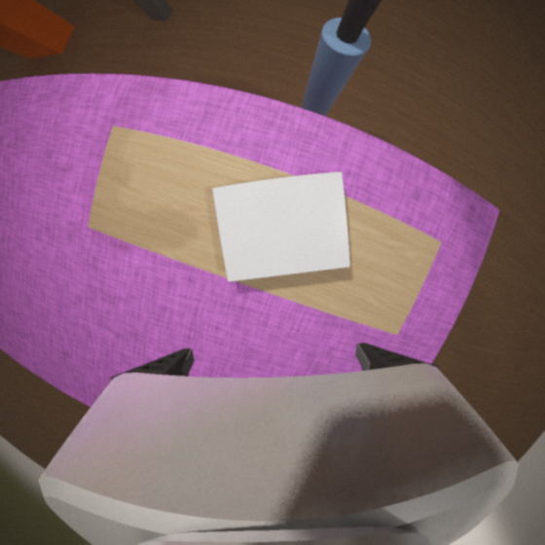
Along the camera's depth axis, how much farther is the surface at (281,89) than the box at (282,226)? No need to be exact.
733 mm
Which is further into the scene, the surface at (138,56) or the surface at (502,327)?
The surface at (502,327)
Looking at this photo, what's the depth of the surface at (229,103)? No need to be exact.
400 mm
Estimate the distance from the camera to the surface at (539,217). No need to be exact.
1245 mm
